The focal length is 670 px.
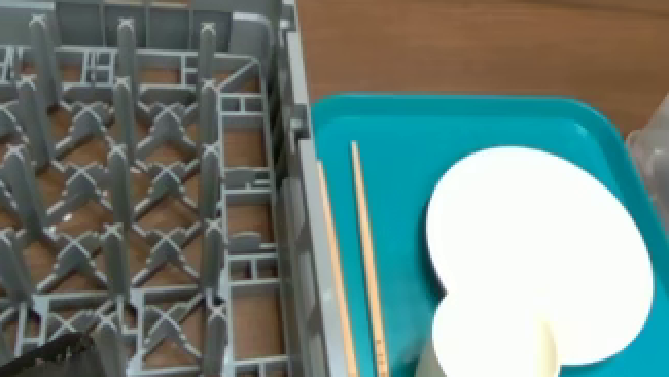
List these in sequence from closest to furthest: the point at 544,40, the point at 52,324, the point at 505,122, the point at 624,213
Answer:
the point at 52,324 < the point at 624,213 < the point at 505,122 < the point at 544,40

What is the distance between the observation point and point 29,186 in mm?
413

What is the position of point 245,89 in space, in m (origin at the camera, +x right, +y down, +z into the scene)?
(-0.070, -0.081, 0.556)

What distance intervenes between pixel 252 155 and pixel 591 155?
306mm

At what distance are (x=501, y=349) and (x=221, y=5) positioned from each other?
32.7 centimetres

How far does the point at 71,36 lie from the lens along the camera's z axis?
0.53m

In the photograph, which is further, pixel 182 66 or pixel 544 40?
pixel 544 40

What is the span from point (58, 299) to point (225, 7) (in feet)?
0.78

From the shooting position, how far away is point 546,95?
63.1cm

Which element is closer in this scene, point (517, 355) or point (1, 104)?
point (517, 355)

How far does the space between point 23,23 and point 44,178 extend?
11.8cm

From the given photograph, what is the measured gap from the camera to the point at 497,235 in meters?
0.52

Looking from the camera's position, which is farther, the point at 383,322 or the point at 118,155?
the point at 383,322

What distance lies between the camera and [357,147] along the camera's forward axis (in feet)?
1.78

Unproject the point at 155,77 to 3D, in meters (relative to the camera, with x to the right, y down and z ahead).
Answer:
(-0.138, -0.088, 0.542)

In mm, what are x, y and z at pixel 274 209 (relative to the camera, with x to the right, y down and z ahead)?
(-40, 14, 482)

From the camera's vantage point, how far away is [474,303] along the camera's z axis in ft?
1.28

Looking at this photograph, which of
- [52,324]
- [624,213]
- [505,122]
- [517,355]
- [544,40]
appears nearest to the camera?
[517,355]

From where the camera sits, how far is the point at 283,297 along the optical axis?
45.2cm

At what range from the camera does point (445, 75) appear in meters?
0.62

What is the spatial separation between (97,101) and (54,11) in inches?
2.78

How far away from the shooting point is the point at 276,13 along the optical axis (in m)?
0.51

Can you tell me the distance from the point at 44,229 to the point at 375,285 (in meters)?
0.21
